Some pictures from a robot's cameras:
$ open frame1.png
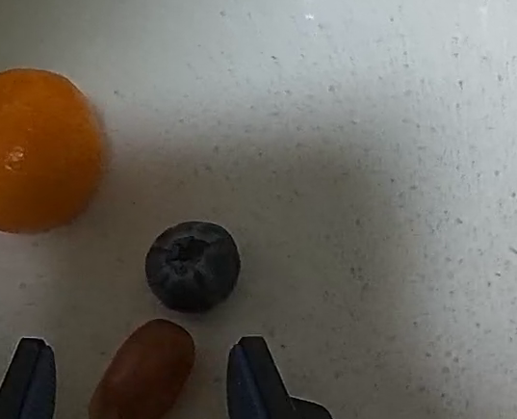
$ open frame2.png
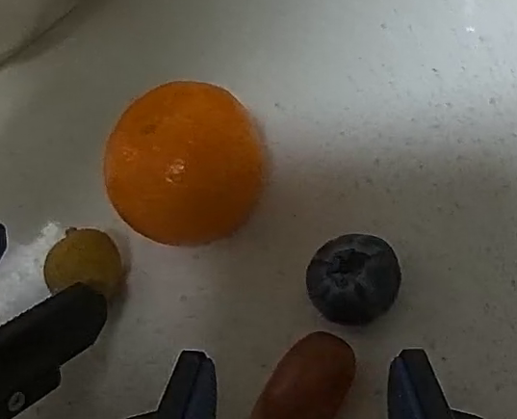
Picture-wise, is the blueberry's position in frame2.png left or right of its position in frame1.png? Right.
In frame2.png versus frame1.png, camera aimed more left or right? Left.
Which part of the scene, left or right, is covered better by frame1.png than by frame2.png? Right.
